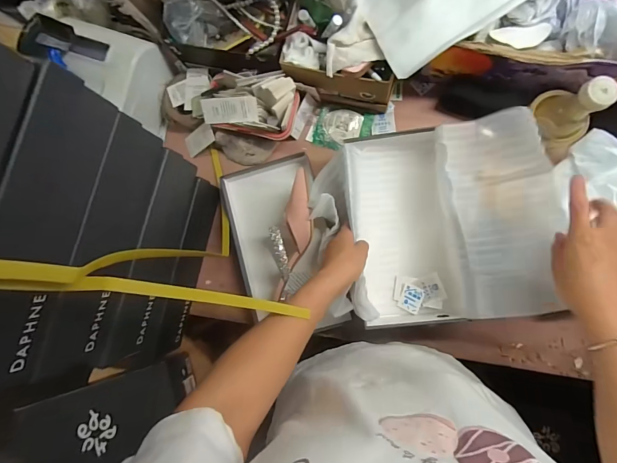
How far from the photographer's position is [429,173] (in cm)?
57.0

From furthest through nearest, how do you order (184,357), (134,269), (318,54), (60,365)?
(184,357) → (318,54) → (134,269) → (60,365)

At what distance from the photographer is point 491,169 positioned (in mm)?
474

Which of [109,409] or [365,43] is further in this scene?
[109,409]

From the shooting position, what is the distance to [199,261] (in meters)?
0.658

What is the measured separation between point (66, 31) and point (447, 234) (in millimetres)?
682

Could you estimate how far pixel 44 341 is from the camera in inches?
15.20

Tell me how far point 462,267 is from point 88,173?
48.6 cm

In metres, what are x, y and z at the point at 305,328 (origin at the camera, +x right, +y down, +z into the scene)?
(-0.002, 0.115, 0.430)

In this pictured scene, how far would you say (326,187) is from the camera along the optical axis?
58.7cm

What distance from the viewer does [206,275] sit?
2.170 ft

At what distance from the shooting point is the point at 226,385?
0.359 metres

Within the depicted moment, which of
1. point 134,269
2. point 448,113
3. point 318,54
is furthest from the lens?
point 448,113

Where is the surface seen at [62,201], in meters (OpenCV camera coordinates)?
(-0.242, -0.031, 0.363)

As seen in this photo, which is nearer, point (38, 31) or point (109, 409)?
point (38, 31)

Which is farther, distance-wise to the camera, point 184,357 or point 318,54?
point 184,357

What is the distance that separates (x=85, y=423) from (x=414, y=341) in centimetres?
60.2

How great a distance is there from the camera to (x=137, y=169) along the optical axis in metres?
0.449

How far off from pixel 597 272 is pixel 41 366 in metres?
0.592

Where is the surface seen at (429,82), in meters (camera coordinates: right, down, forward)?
(0.221, -0.271, 0.608)

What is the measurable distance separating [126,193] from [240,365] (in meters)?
0.248

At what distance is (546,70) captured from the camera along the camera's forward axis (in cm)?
48.6

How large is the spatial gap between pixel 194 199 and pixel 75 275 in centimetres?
33.0
